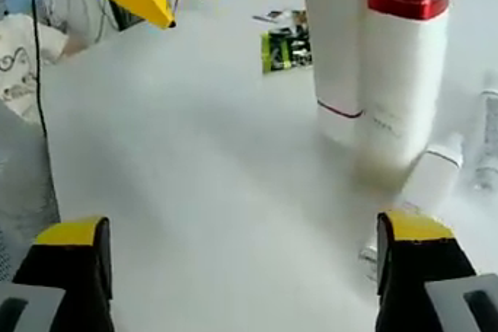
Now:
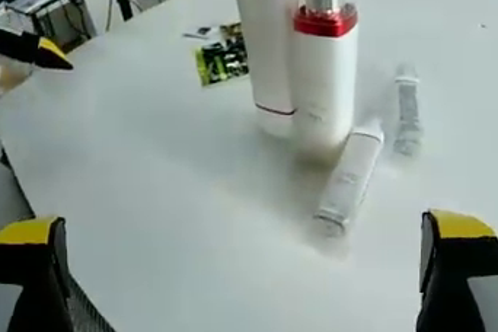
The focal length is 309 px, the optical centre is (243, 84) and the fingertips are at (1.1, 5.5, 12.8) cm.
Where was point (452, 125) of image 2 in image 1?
out of view
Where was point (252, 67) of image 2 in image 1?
[316, 54]
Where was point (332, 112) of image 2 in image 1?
[406, 120]
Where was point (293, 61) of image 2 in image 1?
[364, 49]
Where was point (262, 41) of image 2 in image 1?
[328, 22]
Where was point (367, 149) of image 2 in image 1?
[442, 174]
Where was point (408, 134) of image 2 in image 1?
[491, 162]
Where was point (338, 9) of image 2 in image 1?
out of view
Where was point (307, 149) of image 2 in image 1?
[372, 165]
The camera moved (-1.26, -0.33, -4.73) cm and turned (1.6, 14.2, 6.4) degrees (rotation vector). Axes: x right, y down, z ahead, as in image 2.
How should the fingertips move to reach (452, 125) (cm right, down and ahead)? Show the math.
Match in image 1: out of view, so can't triangulate
Depth ≈ 25.5 cm
Right of the camera ≈ 20.9 cm
Down from the camera ≈ 4.2 cm
Offset = (right, down, depth) - fingertips = (20.9, 4.2, 25.5) - (1.1, 5.5, 12.8) = (19.8, -1.3, 12.7) cm
Between the fingers? no
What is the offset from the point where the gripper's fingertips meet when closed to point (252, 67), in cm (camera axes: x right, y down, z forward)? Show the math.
Match in image 1: (316, 54)
Lens distortion: small
Without the rotation = (316, 54) rotated by (-1.6, -14.2, -6.4) degrees = (235, 60)
Disparity in x = 235 - 252 = -17 px
Pixels from centre = 235 - 243 = -8 px
Depth = (focal length × move right - pixels from centre × move ahead) / disparity = (309 × (-1.26) - (-8) × (-4.73)) / (-17) = (-389.34 - 37.84) / (-17) = -427.18 / (-17) = 25.1 cm
Right of the camera = (x - centre x) × depth / focal length = (252 - 243) × 25.1 / 309 = 0.7 cm
Down from the camera = (y - centre y) × depth / focal length = (67 - 84) × 25.1 / 309 = -1.4 cm
Offset = (right, down, depth) - fingertips = (0.7, -1.4, 25.1) - (1.1, 5.5, 12.8) = (-0.4, -6.9, 12.3) cm
Between the fingers? no
